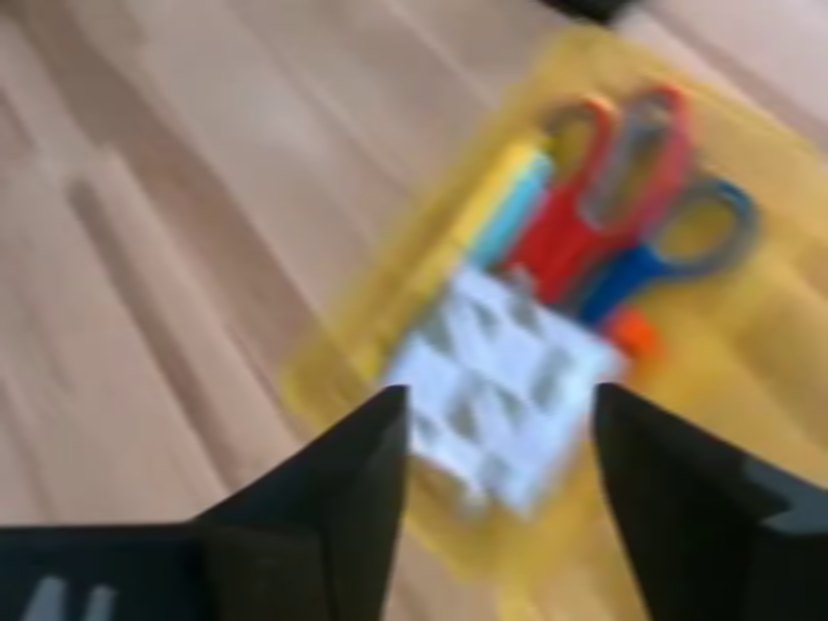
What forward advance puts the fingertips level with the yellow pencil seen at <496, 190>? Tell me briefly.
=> The approach-axis offset between the TCP and the yellow pencil seen at <496, 190> is 6.5 inches.
